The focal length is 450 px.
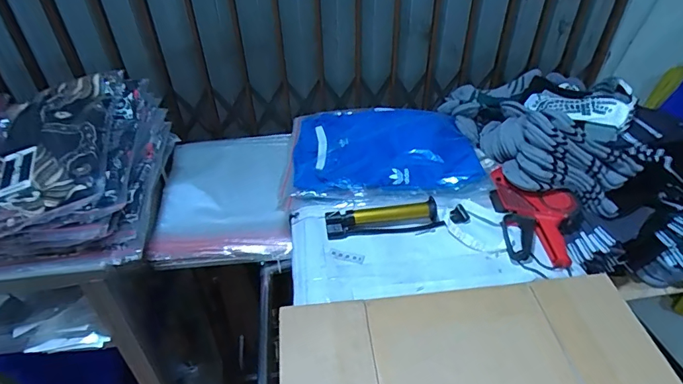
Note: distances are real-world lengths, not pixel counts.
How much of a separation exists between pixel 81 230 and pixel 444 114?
2.405 ft

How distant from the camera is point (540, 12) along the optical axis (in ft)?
6.110

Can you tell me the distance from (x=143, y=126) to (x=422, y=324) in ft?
2.033

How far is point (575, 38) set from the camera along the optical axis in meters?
1.936

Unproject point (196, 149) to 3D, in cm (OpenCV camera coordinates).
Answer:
(-38.2, -11.0, 118.7)

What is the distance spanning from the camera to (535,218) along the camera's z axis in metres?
0.770

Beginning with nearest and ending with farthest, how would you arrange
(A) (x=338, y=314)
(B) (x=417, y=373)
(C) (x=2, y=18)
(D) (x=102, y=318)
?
(B) (x=417, y=373) → (A) (x=338, y=314) → (D) (x=102, y=318) → (C) (x=2, y=18)

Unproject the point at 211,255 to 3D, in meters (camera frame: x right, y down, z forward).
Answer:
(-0.253, 0.124, 0.879)

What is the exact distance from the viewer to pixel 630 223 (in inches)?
31.76

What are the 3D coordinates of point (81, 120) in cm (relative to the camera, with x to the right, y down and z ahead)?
(-46.1, -12.7, 79.9)

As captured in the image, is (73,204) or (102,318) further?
(102,318)

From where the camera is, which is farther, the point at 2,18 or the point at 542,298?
the point at 2,18

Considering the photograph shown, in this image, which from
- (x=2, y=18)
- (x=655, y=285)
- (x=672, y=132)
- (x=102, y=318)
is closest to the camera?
(x=102, y=318)

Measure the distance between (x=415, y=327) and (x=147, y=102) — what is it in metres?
0.674

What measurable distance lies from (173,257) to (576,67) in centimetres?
192.5

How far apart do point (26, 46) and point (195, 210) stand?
1.293m

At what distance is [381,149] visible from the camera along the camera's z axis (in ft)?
3.019

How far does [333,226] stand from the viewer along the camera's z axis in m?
0.786

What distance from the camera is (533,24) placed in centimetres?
189.4

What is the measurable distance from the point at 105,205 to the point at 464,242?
0.566 meters

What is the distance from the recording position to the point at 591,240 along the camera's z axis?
779 mm

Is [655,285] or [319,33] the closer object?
[655,285]

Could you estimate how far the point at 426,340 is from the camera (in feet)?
2.038
